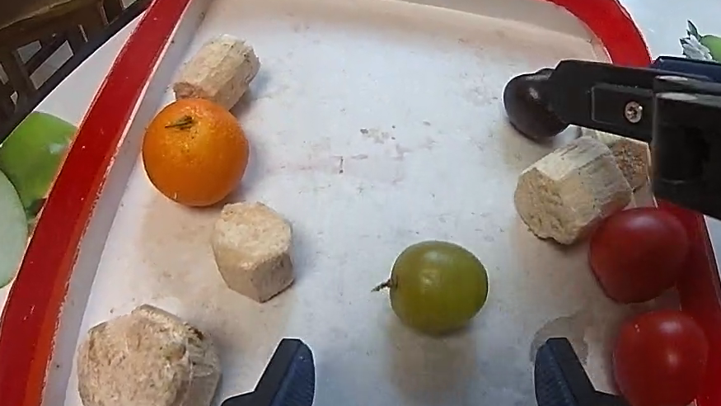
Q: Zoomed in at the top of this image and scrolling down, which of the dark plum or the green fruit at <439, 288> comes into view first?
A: The dark plum
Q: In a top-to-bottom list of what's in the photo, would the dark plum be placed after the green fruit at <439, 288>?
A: No
